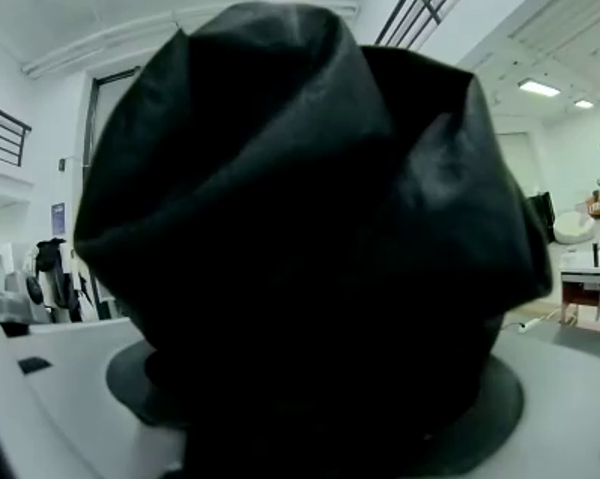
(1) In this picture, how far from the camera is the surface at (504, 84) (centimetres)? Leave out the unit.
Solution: 194.5
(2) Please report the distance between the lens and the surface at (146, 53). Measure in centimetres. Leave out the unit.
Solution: 257.0
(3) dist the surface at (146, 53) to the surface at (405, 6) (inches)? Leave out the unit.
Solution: 155.9
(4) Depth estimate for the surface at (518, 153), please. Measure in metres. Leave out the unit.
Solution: 3.513
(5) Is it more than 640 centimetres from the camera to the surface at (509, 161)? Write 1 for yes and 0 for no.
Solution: 0
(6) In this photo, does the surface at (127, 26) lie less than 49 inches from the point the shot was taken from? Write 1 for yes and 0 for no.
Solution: 0
